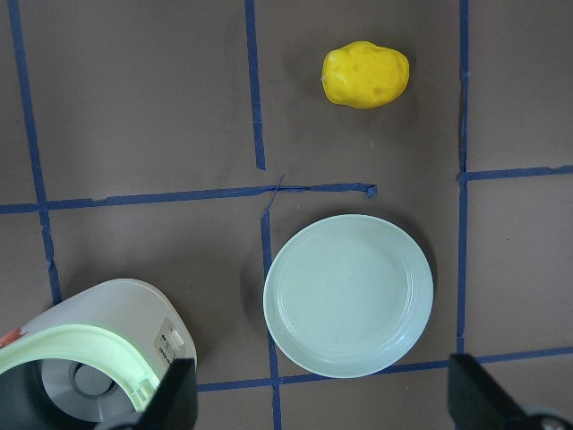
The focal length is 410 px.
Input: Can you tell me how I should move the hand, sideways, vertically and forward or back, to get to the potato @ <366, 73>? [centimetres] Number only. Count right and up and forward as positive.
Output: (6.5, 17.5, 26.8)
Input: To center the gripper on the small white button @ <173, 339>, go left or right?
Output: left
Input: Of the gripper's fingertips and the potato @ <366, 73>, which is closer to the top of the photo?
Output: the potato @ <366, 73>
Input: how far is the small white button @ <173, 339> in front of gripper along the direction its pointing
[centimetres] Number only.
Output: 24.4
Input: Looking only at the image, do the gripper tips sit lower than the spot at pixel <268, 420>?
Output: no
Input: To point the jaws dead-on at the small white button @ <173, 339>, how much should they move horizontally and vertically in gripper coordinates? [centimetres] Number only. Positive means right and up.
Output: (-12.7, -8.7)
